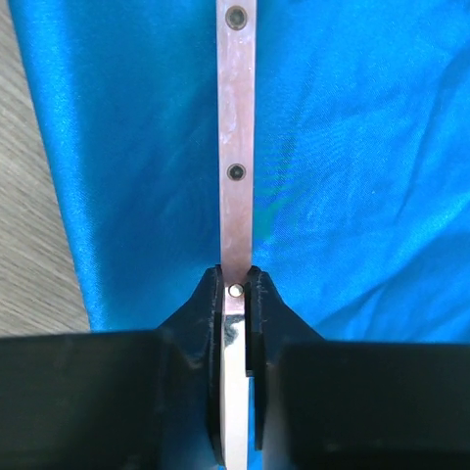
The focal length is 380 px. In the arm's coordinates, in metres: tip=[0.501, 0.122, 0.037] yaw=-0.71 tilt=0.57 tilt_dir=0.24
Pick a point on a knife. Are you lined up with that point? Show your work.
Knife: at (236, 147)
Where the gripper would land: (241, 280)
Gap right in the picture ≈ -0.001 m
Gap up in the picture ≈ 0.052 m
Picture right, in the arm's axes = (cos(yaw), sin(yaw)) = (cos(-0.71), sin(-0.71)) = (0.758, -0.652)
Picture up, in the arm's axes = (-sin(yaw), cos(yaw)) = (0.652, 0.758)
Move = gap right · picture right + gap up · picture up = -0.001 · (0.758, -0.652) + 0.052 · (0.652, 0.758) = (0.033, 0.040) m
Target = tip + move = (0.501, 0.122) + (0.033, 0.040) = (0.534, 0.162) m
Length of the move = √(0.033² + 0.040²) = 0.052 m
Lined up (within 0.02 m)? 0.052 ≥ 0.02, so no
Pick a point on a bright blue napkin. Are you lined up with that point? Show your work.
Bright blue napkin: at (404, 147)
Where the gripper would land: (241, 280)
Gap right in the picture ≈ 0.081 m
Gap up in the picture ≈ 0.044 m
Picture right, in the arm's axes = (cos(yaw), sin(yaw)) = (cos(-0.71), sin(-0.71)) = (0.758, -0.652)
Picture up, in the arm's axes = (-sin(yaw), cos(yaw)) = (0.652, 0.758)
Move = gap right · picture right + gap up · picture up = 0.081 · (0.758, -0.652) + 0.044 · (0.652, 0.758) = (0.090, -0.019) m
Target = tip + move = (0.501, 0.122) + (0.090, -0.019) = (0.591, 0.103) m
Length of the move = √(0.090² + (-0.019)²) = 0.092 m
Lined up (within 0.02 m)? 0.092 ≥ 0.02, so no
